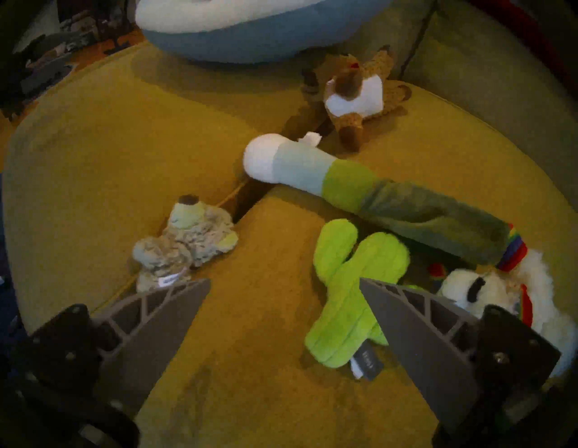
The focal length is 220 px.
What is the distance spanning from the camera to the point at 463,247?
13.2cm

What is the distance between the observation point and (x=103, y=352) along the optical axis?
0.05m

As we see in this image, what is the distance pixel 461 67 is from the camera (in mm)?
346

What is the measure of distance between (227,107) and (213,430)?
13.43 inches

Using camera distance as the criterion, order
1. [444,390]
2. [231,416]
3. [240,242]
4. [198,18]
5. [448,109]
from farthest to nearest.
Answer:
1. [448,109]
2. [198,18]
3. [240,242]
4. [231,416]
5. [444,390]

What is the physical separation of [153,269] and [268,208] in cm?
11.8

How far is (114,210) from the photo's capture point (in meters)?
0.20

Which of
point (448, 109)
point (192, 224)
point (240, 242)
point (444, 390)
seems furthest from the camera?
point (448, 109)

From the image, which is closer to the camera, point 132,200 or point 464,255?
point 464,255

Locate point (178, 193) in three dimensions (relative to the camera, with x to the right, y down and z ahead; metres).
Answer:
(-0.113, -0.030, 0.225)

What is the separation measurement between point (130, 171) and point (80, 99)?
10.37 inches

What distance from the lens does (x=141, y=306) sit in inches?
2.86

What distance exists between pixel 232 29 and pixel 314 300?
1.019ft

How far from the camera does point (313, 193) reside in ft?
0.70

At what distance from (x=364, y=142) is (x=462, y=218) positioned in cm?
15.9

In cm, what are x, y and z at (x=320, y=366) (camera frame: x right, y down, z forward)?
(2.5, 10.2, 14.6)

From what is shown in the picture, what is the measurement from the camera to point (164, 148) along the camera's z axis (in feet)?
0.79

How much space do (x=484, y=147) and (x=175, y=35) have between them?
19.09 inches

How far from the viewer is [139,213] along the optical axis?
0.21m

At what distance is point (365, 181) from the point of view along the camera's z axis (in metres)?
0.18

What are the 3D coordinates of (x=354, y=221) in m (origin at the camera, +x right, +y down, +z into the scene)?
(0.064, 0.000, 0.202)

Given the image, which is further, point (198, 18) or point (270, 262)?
point (198, 18)

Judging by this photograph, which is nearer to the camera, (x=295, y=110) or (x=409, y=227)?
(x=409, y=227)
